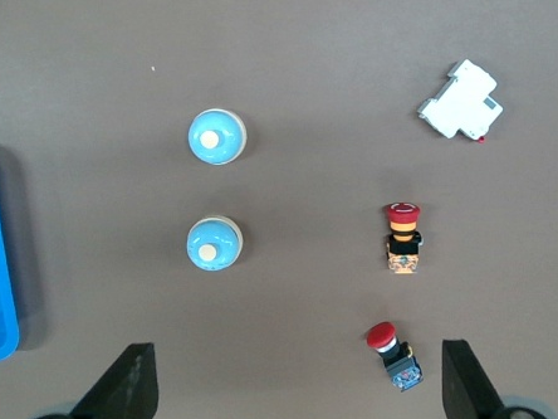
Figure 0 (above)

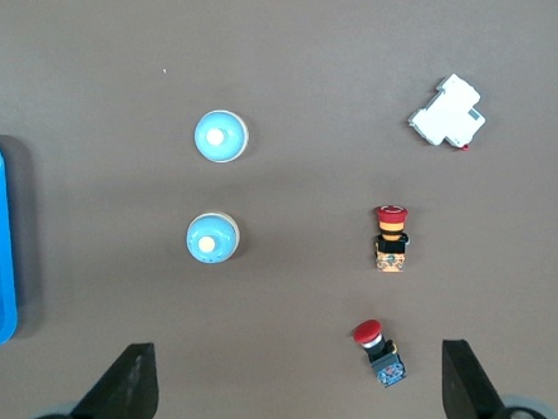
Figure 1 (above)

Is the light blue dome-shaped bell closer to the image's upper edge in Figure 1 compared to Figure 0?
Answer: Yes
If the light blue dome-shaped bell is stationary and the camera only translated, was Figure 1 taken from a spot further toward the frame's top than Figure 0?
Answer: No
